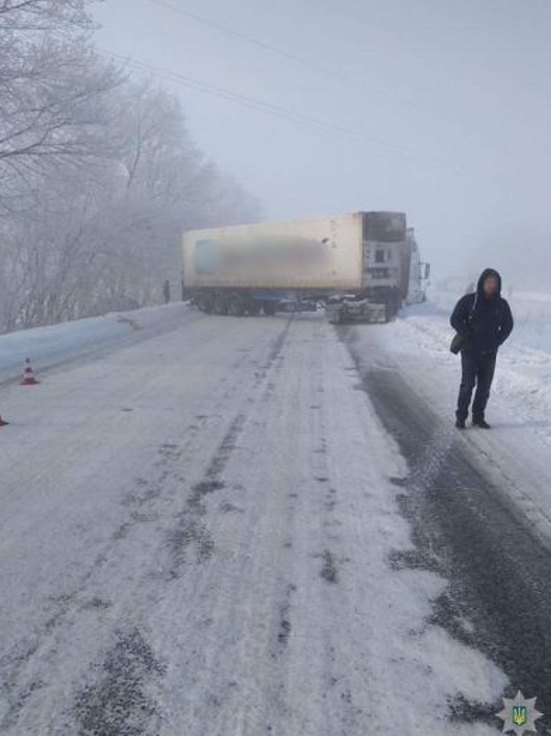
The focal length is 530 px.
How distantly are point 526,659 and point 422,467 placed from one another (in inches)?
103

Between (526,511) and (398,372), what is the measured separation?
5956 millimetres

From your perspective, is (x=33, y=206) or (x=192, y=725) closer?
(x=192, y=725)

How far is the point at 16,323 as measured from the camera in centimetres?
2353

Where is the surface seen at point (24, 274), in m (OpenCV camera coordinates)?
(-11.13, -4.16, 23.57)

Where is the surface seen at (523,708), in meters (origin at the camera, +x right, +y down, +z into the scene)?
(1.04, 1.43, 2.19)

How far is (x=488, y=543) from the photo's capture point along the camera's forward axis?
3.60 metres

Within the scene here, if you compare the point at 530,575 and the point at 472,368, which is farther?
the point at 472,368

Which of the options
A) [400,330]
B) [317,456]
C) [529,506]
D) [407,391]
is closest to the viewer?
[529,506]

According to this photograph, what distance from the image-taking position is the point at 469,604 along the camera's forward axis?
9.53ft

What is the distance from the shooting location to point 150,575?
3.14m

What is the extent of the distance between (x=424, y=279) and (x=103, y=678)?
29174 millimetres

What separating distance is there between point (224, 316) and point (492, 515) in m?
20.2

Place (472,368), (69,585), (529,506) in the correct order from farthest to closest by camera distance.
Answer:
(472,368), (529,506), (69,585)

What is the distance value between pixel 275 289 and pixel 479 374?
15.6m

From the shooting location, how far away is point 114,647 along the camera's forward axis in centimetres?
251

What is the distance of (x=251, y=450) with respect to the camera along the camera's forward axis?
5.39 metres

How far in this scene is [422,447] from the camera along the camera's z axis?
5643mm

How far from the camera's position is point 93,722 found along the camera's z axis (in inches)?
82.7

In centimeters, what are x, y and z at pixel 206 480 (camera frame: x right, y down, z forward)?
(-60, 98, 463)

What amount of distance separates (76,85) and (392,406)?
13.7m

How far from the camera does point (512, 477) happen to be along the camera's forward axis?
481cm

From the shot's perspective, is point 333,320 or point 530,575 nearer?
point 530,575
